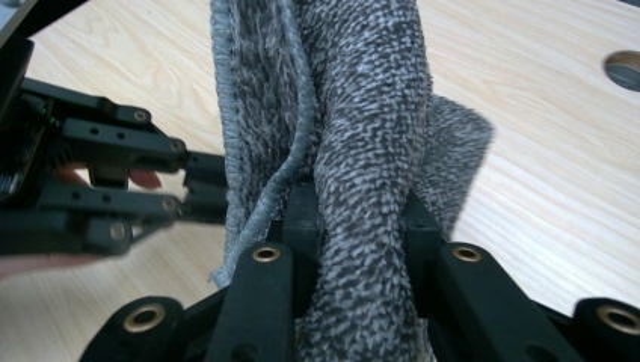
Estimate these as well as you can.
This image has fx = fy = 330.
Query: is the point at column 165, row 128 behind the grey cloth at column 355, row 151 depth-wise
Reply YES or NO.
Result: YES
